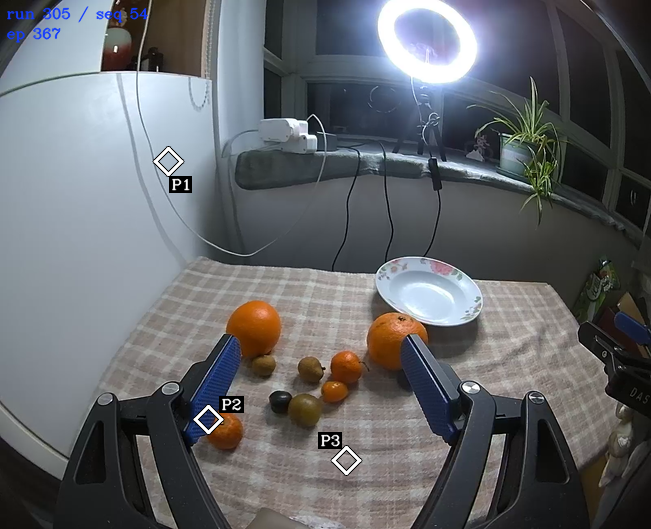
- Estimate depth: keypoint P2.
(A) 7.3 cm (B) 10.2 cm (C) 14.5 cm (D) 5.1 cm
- A
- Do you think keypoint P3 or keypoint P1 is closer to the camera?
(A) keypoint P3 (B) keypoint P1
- A
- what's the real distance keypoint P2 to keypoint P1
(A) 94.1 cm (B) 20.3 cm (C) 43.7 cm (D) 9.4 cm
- C
